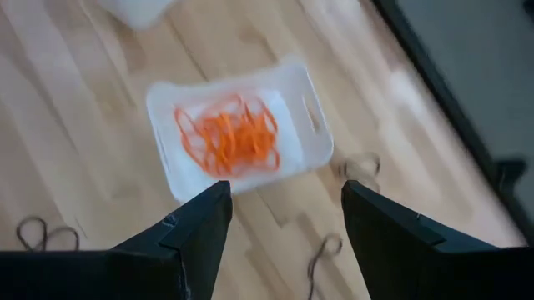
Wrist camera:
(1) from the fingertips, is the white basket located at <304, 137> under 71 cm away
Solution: Yes.
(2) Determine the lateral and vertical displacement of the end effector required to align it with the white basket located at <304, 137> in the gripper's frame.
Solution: Right 4.6 cm and down 6.7 cm.
